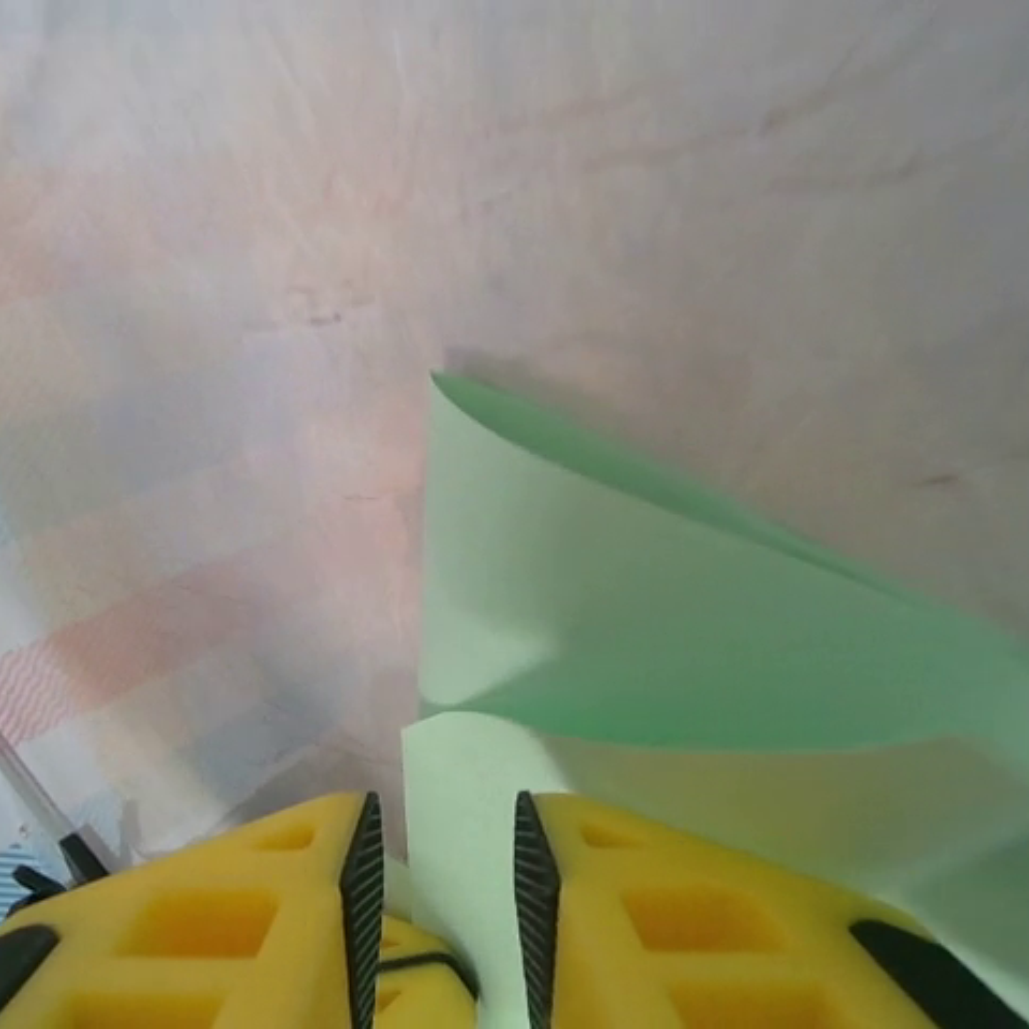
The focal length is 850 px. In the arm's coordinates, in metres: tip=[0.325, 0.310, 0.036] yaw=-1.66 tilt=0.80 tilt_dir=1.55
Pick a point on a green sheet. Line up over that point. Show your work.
Green sheet: at (642, 648)
Spot straight below the gripper: (588, 720)
Offset right in the image ≈ 0.006 m
Offset up in the image ≈ 0.015 m
Image right, in the arm's axes = (cos(yaw), sin(yaw)) = (cos(-1.66), sin(-1.66)) = (-0.089, -0.996)
Image up, in the arm's axes = (-sin(yaw), cos(yaw)) = (0.996, -0.089)
Move = offset right × image right + offset up × image up = 0.006 × (-0.089, -0.996) + 0.015 × (0.996, -0.089) = (0.014, -0.007) m
Goal = tip + move = (0.325, 0.310) + (0.014, -0.007) = (0.339, 0.303) m
Length of the move = √(0.014² + (-0.007)²) = 0.016 m
Lined up before the move (within 0.02 m)? 0.016 < 0.02, so yes
